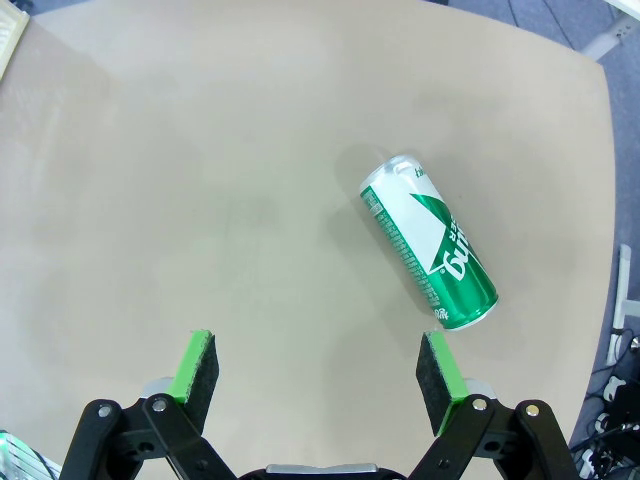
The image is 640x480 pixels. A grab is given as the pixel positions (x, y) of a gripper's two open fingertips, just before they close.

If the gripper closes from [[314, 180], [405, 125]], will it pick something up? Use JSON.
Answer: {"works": false, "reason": "misses"}

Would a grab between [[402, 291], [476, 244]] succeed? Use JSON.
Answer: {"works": true}

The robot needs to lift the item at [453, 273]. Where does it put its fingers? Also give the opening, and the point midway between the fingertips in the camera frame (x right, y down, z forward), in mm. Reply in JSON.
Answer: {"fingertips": [[389, 268], [461, 221]], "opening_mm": 70, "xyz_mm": [82, -2, 276]}

